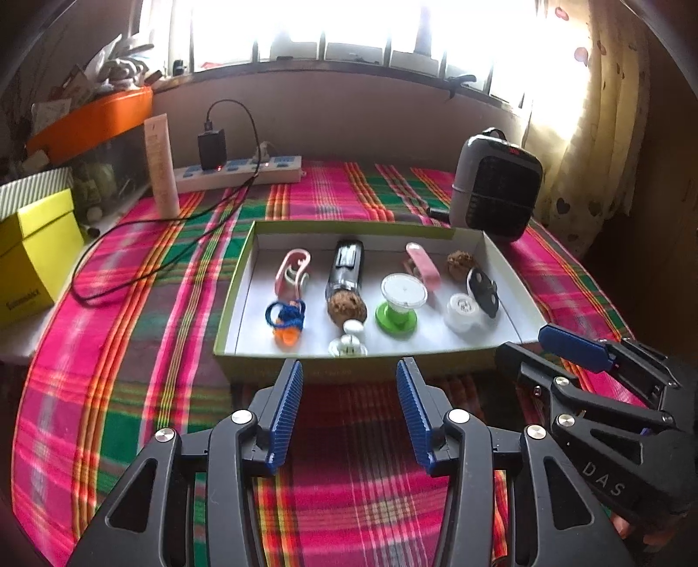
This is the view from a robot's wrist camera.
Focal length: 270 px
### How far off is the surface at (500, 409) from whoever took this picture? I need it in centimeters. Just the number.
15.8

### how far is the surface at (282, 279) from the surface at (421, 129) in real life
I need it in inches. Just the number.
20.6

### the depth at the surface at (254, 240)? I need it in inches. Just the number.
9.2

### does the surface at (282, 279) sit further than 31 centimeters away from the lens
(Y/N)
N.

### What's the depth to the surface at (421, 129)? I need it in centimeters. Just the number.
51.3

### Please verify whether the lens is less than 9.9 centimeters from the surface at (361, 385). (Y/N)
N.

